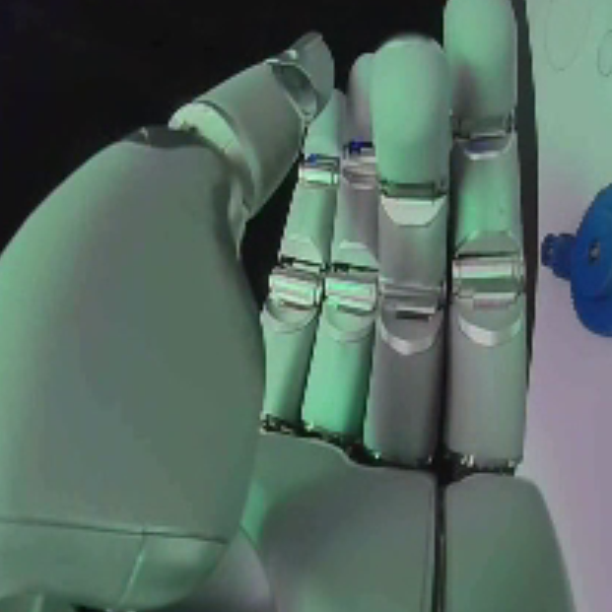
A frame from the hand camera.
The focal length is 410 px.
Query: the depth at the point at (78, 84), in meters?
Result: It's roughly 0.636 meters from the lens.
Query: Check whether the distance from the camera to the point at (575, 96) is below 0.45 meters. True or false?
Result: True
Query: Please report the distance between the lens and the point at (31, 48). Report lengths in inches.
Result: I'd say 25.4 inches.
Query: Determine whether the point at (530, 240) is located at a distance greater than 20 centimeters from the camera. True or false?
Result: True
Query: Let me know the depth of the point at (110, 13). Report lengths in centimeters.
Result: Estimated at 65.4 centimeters.
